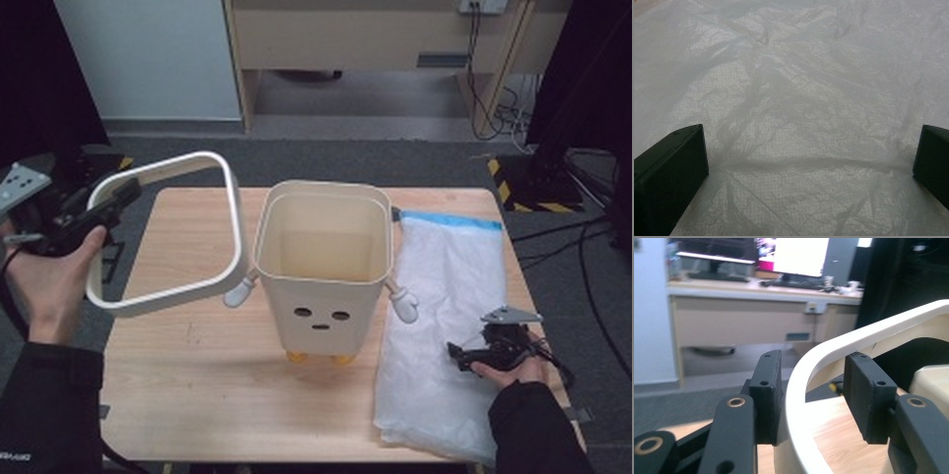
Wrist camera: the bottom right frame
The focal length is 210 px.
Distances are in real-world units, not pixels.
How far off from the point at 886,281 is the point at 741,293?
95.2 centimetres

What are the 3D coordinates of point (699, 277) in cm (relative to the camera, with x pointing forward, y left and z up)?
(145.5, 62.8, 53.4)

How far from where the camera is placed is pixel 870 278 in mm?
1404

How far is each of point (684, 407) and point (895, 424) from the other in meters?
1.49

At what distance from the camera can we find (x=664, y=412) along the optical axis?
4.208 feet

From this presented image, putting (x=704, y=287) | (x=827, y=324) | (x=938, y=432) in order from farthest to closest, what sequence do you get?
(x=827, y=324)
(x=704, y=287)
(x=938, y=432)

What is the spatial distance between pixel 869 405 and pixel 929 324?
0.12 meters

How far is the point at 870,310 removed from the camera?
150.7 cm

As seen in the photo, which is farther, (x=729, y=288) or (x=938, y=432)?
(x=729, y=288)

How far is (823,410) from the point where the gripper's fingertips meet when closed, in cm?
54.1

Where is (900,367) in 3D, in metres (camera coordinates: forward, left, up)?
(1.565, -0.800, -0.083)

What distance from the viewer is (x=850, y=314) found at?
1.81 metres

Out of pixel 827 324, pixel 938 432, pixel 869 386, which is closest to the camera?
pixel 938 432

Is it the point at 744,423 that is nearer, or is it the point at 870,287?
the point at 744,423

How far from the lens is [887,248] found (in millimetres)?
1326

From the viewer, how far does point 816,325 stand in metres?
1.74

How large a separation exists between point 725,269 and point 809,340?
94.2cm

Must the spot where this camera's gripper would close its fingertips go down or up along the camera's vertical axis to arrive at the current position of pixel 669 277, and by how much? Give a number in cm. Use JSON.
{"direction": "up", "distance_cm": 45.8}

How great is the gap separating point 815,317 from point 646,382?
50.09 inches

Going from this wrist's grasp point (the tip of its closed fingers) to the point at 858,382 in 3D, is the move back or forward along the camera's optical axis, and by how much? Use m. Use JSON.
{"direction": "back", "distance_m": 0.027}

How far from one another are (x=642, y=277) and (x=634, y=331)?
1.032 ft

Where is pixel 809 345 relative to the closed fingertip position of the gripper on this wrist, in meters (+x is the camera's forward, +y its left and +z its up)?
(1.884, -0.161, 0.104)

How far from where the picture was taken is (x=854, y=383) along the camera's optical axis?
0.298 feet

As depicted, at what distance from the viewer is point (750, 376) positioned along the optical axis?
1.76 meters

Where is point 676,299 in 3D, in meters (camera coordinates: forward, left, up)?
(1.265, 0.680, 0.336)

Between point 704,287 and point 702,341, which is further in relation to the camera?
point 702,341

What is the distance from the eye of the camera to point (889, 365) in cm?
164.2
